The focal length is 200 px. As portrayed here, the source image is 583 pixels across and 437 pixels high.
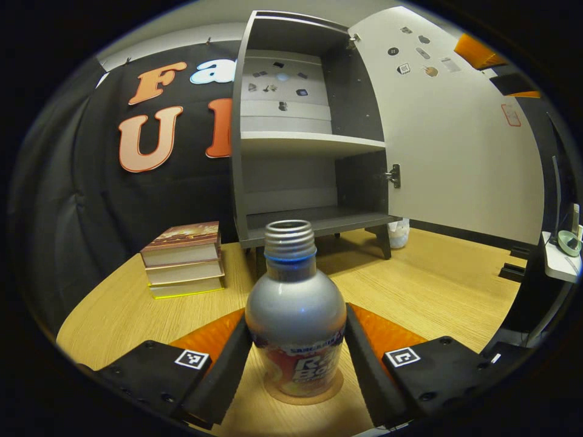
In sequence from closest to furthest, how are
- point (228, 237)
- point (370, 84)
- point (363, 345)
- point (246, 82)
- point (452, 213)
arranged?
point (363, 345) → point (452, 213) → point (370, 84) → point (246, 82) → point (228, 237)

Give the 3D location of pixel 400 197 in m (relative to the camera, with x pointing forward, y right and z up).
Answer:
(0.375, 0.238, 0.053)

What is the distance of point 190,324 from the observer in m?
0.25

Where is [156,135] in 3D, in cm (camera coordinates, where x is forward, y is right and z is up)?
(56.3, -53.0, 37.1)

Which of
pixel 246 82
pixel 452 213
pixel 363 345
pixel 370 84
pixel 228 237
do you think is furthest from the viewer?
pixel 228 237

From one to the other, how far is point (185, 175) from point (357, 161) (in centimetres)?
59.3

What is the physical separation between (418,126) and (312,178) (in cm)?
37.0

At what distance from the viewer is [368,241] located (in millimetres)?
592

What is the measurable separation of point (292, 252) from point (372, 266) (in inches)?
15.57

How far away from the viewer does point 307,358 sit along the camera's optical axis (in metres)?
0.09

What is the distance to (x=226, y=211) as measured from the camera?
2.289 feet

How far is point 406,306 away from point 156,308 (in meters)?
0.47

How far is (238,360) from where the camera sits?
3.25 inches

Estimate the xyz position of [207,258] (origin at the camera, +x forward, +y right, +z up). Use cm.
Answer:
(36.5, -17.3, -9.2)

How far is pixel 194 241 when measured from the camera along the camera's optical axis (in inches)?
14.33

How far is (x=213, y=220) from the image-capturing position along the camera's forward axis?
69.1 centimetres

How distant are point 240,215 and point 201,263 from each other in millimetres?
151

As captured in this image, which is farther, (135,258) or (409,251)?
(135,258)

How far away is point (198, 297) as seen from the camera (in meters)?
0.34

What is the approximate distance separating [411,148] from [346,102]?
325mm

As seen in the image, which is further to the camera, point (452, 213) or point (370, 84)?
point (370, 84)

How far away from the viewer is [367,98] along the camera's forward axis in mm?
409

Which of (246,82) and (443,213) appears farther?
(246,82)
